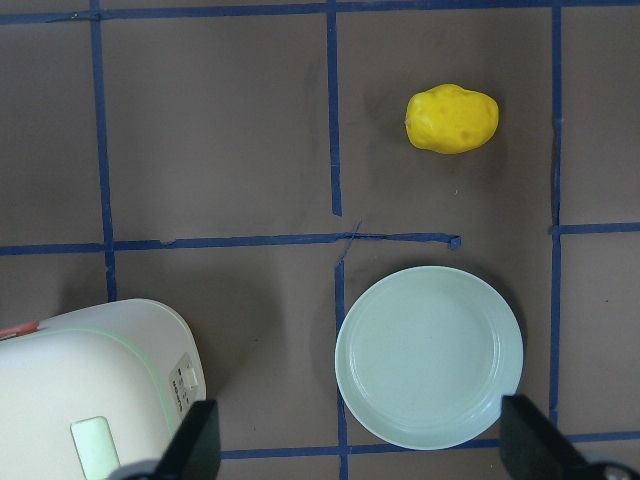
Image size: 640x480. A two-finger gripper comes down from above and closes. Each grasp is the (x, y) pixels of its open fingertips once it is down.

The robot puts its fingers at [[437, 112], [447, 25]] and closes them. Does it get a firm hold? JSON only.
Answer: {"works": false, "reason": "finger_hits_object"}

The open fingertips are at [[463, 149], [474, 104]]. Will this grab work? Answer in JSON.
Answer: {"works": false, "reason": "too_narrow"}

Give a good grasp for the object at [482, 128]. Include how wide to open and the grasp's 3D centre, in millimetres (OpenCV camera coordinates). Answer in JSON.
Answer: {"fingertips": [[436, 163], [459, 80]], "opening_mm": 86, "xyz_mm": [122, -115, 464]}

